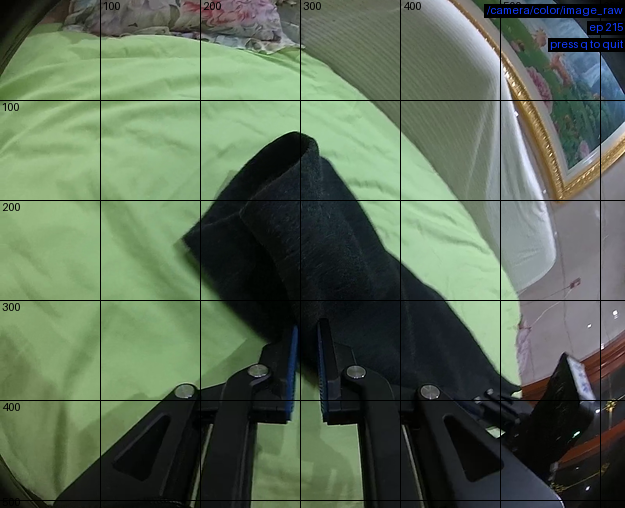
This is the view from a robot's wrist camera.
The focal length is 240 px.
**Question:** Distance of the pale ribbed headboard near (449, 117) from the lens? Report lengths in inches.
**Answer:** About 16.0 inches.

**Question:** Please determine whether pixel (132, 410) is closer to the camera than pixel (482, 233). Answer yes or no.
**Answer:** yes

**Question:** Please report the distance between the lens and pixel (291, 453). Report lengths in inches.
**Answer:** That's 5.3 inches.

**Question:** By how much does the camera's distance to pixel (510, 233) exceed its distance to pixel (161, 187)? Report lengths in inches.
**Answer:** by 19.5 inches

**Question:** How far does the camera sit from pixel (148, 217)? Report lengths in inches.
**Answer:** Looks like 5.5 inches.

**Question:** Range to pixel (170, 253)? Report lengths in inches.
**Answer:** The depth is 5.6 inches.

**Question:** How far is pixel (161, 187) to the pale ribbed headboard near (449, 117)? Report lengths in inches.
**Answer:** That's roughly 22.4 inches.

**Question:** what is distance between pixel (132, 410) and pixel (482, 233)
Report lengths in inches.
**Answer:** About 37.4 inches.

